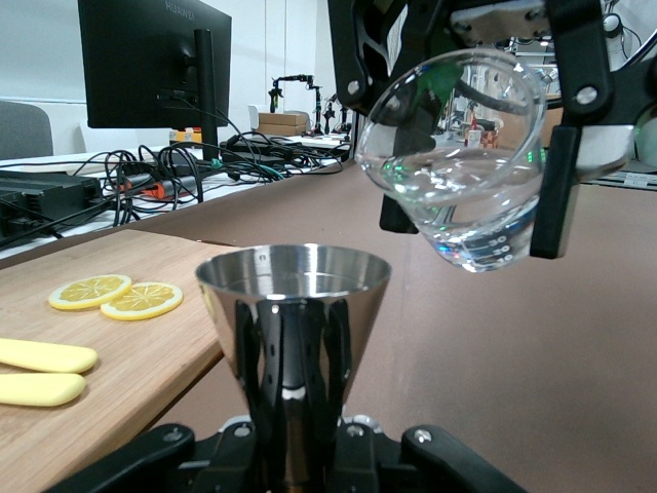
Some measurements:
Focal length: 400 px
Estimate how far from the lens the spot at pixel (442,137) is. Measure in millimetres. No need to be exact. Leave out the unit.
176
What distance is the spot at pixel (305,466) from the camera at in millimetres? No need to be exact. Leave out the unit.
98
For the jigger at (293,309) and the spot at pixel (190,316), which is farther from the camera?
spot at pixel (190,316)
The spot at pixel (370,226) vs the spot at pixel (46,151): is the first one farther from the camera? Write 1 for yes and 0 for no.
0
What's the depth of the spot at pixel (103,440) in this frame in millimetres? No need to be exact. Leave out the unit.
188
